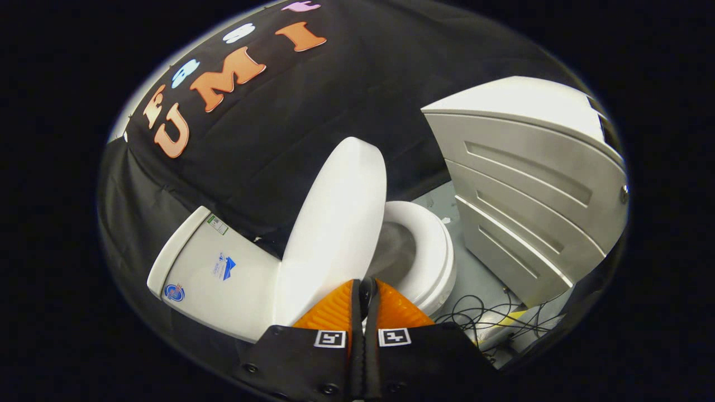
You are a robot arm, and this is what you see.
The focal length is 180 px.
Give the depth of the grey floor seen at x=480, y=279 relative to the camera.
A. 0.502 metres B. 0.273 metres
A. 0.502 metres
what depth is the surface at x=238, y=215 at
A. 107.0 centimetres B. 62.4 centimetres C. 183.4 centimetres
A. 107.0 centimetres
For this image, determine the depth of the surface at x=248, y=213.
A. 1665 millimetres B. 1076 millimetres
B. 1076 millimetres
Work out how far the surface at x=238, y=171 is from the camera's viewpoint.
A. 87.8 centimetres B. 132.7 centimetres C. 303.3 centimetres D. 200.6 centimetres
A. 87.8 centimetres
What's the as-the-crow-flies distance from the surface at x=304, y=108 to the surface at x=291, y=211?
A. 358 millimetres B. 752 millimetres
B. 752 millimetres
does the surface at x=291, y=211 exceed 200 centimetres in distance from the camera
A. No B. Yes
A. No
